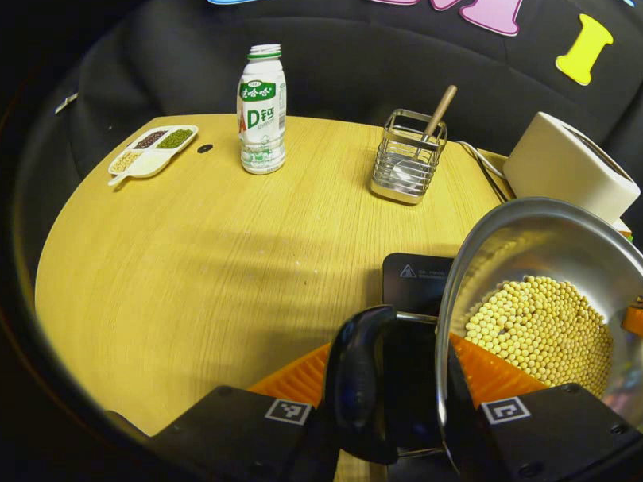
extra camera distance the spot at (289, 89) compared to the black induction cooktop near (414, 281) (millimetres): 292
extra camera distance the round wooden table near (190, 256) compared to the steel pot near (563, 248) (millimetres): 102
extra camera distance the spot at (265, 237) compared to the spot at (495, 348) (millimetres): 144
farther of the spot at (288, 387) and the drink bottle near (262, 121): drink bottle near (262, 121)
camera range to the wooden utensil near (443, 109) (millimetres): 275
3D distance between the wooden utensil near (443, 109) and the black induction cooktop near (414, 281) (millimetres): 275
